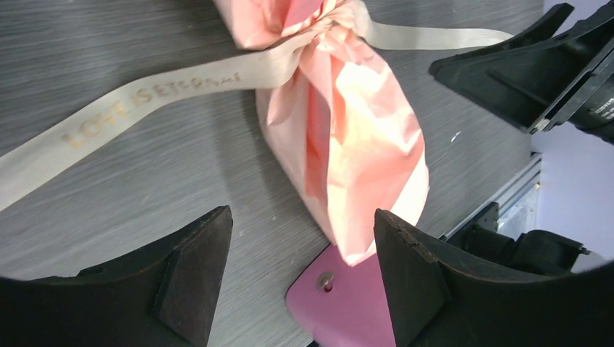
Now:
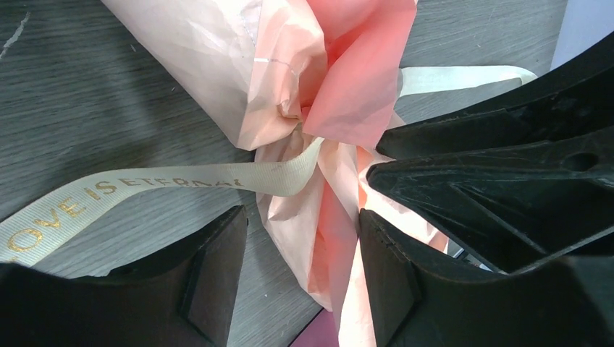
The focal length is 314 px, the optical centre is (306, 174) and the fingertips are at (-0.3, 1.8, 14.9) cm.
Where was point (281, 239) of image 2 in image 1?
[278, 144]
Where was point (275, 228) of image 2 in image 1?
[273, 133]
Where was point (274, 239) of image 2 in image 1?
[273, 146]
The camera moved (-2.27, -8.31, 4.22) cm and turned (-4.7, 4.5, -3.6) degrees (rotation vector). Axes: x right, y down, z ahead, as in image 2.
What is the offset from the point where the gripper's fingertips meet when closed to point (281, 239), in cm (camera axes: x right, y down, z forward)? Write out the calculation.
Match in image 1: (278, 144)
Lens distortion: small
Without the rotation = (278, 144) rotated by (4.7, -4.5, 3.6) degrees = (255, 115)
Disparity in y = 115 − 239 = -124 px
Pixels from centre = 115 − 174 = -59 px
Depth = (focal length × move down − pixels from centre × move ahead) / disparity = (314 × (-8.31) − (-59) × 4.22) / (-124) = (-2609.34 − (-248.98)) / (-124) = -2360.36 / (-124) = 19.0 cm
Right of the camera = (x − centre x) × depth / focal length = (281 − 306) × 19.0 / 314 = -1.5 cm
Down from the camera = (y − centre y) × depth / focal length = (239 − 174) × 19.0 / 314 = 3.9 cm
From the fingertips = (right, down, depth) − fingertips = (-1.5, 3.9, 19.0) − (-0.3, 1.8, 14.9) = (-1.2, 2.1, 4.1) cm
Between the fingers? no
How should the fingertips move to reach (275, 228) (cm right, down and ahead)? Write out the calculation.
Match in image 1: (273, 133)
Lens distortion: small
Without the rotation = (273, 133) rotated by (4.7, -4.5, 3.6) degrees = (251, 103)
Disparity in y = 103 − 228 = -125 px
Pixels from centre = 103 − 174 = -71 px
Depth = (focal length × move down − pixels from centre × move ahead) / disparity = (314 × (-8.31) − (-71) × 4.22) / (-125) = (-2609.34 − (-299.62)) / (-125) = -2309.72 / (-125) = 18.5 cm
Right of the camera = (x − centre x) × depth / focal length = (275 − 306) × 18.5 / 314 = -1.8 cm
Down from the camera = (y − centre y) × depth / focal length = (228 − 174) × 18.5 / 314 = 3.2 cm
From the fingertips = (right, down, depth) − fingertips = (-1.8, 3.2, 18.5) − (-0.3, 1.8, 14.9) = (-1.5, 1.4, 3.6) cm
Between the fingers? no
